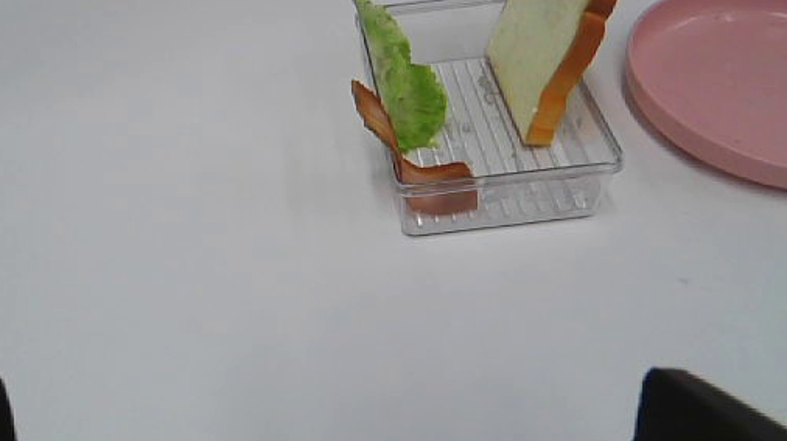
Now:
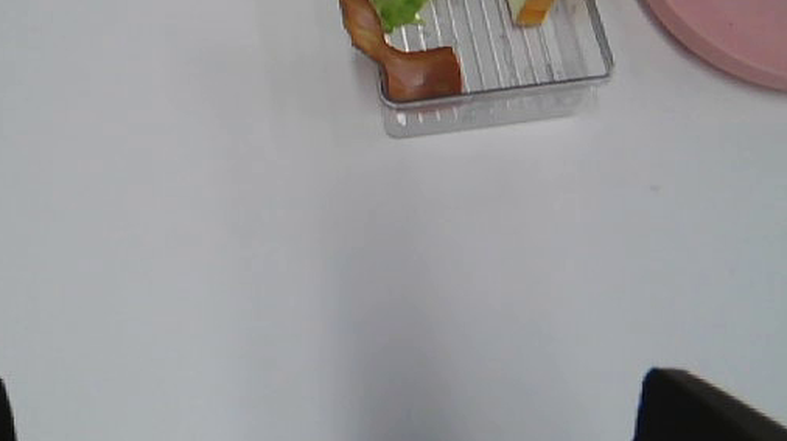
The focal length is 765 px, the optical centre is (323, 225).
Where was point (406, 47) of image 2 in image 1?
[421, 163]
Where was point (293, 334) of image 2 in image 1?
[304, 416]
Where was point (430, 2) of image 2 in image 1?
[442, 130]
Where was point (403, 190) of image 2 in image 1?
[421, 281]
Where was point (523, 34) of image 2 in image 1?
[533, 153]
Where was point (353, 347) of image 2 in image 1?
[370, 429]
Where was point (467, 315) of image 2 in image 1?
[494, 398]
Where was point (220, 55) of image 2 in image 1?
[245, 173]
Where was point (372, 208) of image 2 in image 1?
[390, 297]
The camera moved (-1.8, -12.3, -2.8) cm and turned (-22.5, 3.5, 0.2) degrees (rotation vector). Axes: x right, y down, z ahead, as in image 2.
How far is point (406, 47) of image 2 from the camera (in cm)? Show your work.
Match in image 1: (421, 163)
Lens distortion: small
With the camera's turn undone = (421, 163) rotated by (22.5, -3.5, -0.2) degrees = (381, -166)
Parallax in y = -166 - 47 = -213 px
Pixels from centre = -166 - 225 = -391 px
Depth = (focal length × move down - pixels from centre × move ahead) / parallax = (765 × (-12.3) - (-391) × (-2.8)) / (-213) = (-9409.5 - 1094.8) / (-213) = -10504.3 / (-213) = 49.3 cm
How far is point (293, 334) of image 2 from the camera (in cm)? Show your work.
Match in image 1: (304, 416)
Lens distortion: small
With the camera's turn undone = (304, 416) rotated by (22.5, -3.5, -0.2) degrees = (257, 111)
Parallax in y = 111 - 334 = -223 px
Pixels from centre = 111 - 225 = -114 px
Depth = (focal length × move down - pixels from centre × move ahead) / parallax = (765 × (-12.3) - (-114) × (-2.8)) / (-223) = (-9409.5 - 319.2) / (-223) = -9728.7 / (-223) = 43.6 cm
